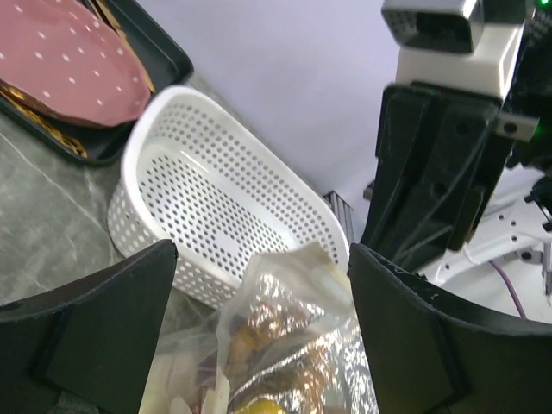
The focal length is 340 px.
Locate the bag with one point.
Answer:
[293,336]

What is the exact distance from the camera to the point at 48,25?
38.4 cm

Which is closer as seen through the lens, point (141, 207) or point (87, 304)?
point (87, 304)

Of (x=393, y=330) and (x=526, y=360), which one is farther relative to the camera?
(x=393, y=330)

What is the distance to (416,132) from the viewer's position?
0.18 m

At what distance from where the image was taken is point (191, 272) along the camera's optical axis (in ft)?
1.04

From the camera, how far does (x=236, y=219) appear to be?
49.2 centimetres

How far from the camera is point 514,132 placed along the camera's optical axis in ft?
0.55

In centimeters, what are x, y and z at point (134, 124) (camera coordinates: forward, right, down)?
(42.2, -17.7, -10.6)

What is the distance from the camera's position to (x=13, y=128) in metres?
0.31

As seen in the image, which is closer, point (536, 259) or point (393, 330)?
point (393, 330)

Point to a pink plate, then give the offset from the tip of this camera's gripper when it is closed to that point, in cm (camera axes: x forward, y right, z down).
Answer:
[70, 60], offset (23.6, -23.0, -18.9)

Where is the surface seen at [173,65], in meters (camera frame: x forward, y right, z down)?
(0.569, -0.171, -0.243)

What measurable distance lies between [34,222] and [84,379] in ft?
0.85

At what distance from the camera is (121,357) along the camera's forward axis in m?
0.10

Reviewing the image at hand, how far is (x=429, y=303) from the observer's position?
0.08 metres

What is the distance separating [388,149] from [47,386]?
0.18 metres

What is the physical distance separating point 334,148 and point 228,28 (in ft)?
1.10

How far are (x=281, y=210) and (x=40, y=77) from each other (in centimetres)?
35.3
